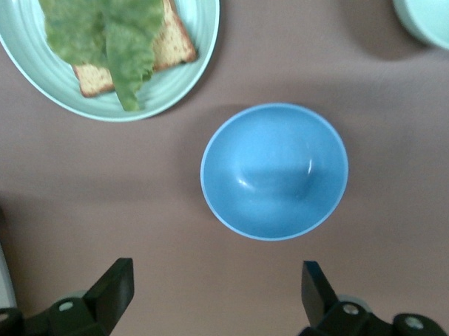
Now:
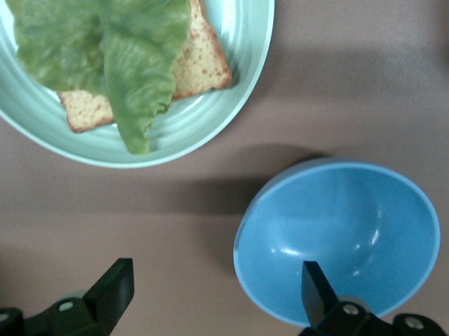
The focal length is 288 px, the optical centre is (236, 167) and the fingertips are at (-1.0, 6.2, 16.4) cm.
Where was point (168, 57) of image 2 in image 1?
[149, 37]
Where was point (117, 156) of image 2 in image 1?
[115, 113]
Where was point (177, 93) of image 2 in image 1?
[156, 64]
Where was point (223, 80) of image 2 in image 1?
[189, 54]
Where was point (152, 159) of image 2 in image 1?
[140, 114]
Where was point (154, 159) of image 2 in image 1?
[142, 114]
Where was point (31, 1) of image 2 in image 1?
[56, 4]
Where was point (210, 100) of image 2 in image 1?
[181, 72]
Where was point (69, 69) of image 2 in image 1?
[82, 49]
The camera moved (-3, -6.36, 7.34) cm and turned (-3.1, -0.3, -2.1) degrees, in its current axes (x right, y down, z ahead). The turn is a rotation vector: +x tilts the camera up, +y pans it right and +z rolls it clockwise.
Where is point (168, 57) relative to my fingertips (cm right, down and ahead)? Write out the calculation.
Match in image 1: (149, 37)
Lens distortion: small
Without the rotation = (149, 37) rotated by (3.1, 0.3, 2.1) degrees = (154, 15)
Parallax in y = 15 - 57 = -42 px
Pixels from centre = 15 - 167 = -152 px
Depth = (focal length · move down - pixels from centre · move ahead) / parallax = (288 · (-6.36) - (-152) · 7.34) / (-42) = (-1831.68 - (-1115.68)) / (-42) = -716 / (-42) = 17.0 cm
Right of the camera = (x - centre x) · depth / focal length = (168 - 236) · 17.0 / 288 = -4.0 cm
Down from the camera = (y - centre y) · depth / focal length = (57 - 167) · 17.0 / 288 = -6.5 cm
Offset = (right, down, depth) - fingertips = (-4.0, -6.5, 17.0) - (-1.0, 6.2, 16.4) = (-3.0, -12.7, 0.6) cm
Would closing now pinch that exact spot? no
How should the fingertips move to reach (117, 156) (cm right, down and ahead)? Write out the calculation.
Match in image 1: (115, 113)
Lens distortion: small
Without the rotation = (115, 113) rotated by (3.1, 0.3, 2.1) degrees = (118, 92)
Parallax in y = 92 - 156 = -64 px
Pixels from centre = 92 - 167 = -75 px
Depth = (focal length · move down - pixels from centre · move ahead) / parallax = (288 · (-6.36) - (-75) · 7.34) / (-64) = (-1831.68 - (-550.5)) / (-64) = -1281.18 / (-64) = 20.0 cm
Right of the camera = (x - centre x) · depth / focal length = (117 - 236) · 20.0 / 288 = -8.3 cm
Down from the camera = (y - centre y) · depth / focal length = (156 - 167) · 20.0 / 288 = -0.8 cm
Offset = (right, down, depth) - fingertips = (-8.3, -0.8, 20.0) - (-1.0, 6.2, 16.4) = (-7.3, -7.0, 3.6) cm
Would closing now pinch that exact spot? no
